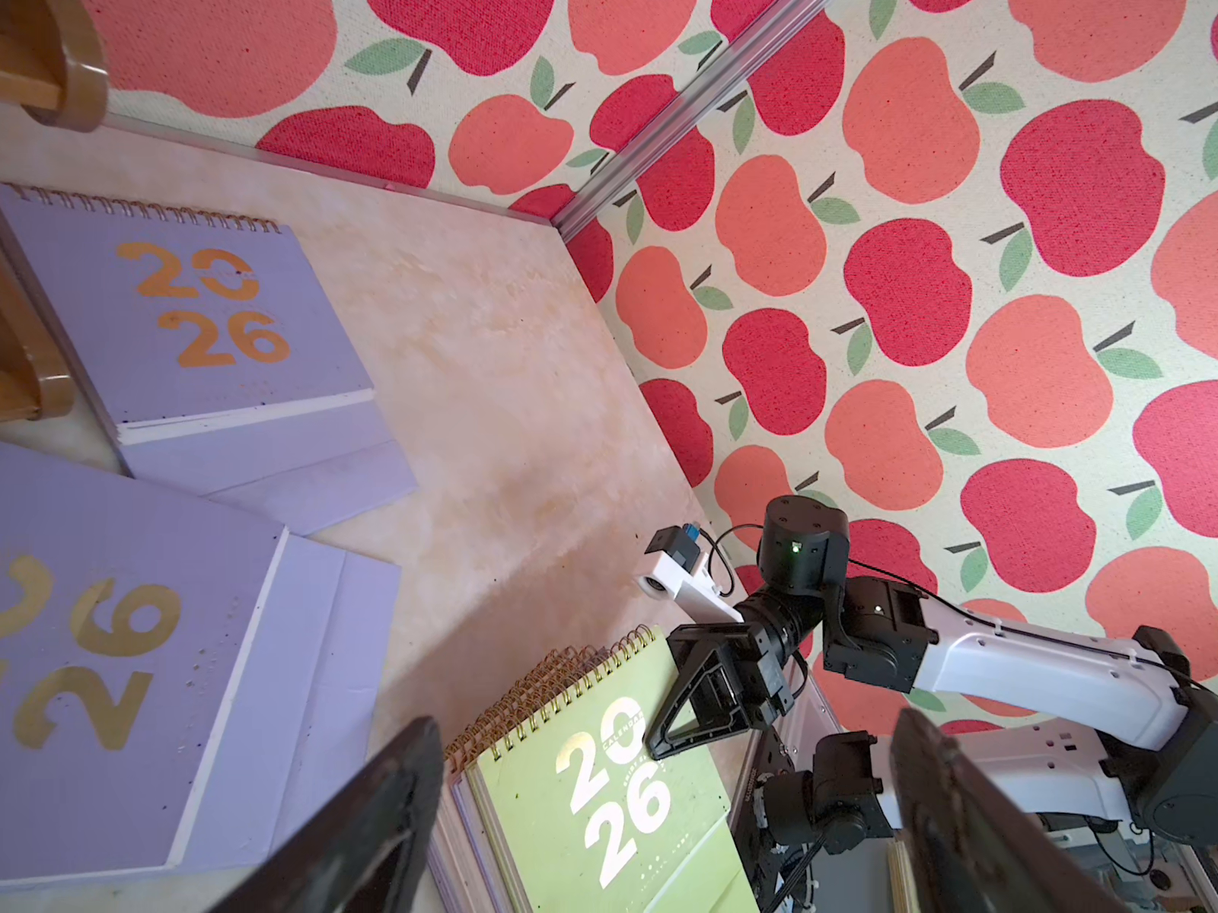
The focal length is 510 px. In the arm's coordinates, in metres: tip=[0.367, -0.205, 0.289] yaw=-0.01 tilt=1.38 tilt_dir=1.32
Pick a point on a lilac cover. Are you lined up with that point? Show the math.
Lilac cover: at (71, 806)
Spot straight below the gripper: (160, 885)
Error right in the picture ≈ -0.044 m
Error up in the picture ≈ 0.018 m
Picture right, in the arm's axes = (cos(yaw), sin(yaw)) = (cos(-0.01), sin(-0.01)) = (1.000, -0.010)
Picture up, in the arm's axes = (-sin(yaw), cos(yaw)) = (0.010, 1.000)
Move = error right * picture right + error up * picture up = -0.044 * (1.000, -0.010) + 0.018 * (0.010, 1.000) = (-0.044, 0.018) m
Target = tip + move = (0.367, -0.205) + (-0.044, 0.018) = (0.323, -0.187) m
Distance to move = sqrt((-0.044)^2 + 0.018^2) = 0.048 m
Lined up (within 0.02 m)? 0.048 >= 0.02, so no
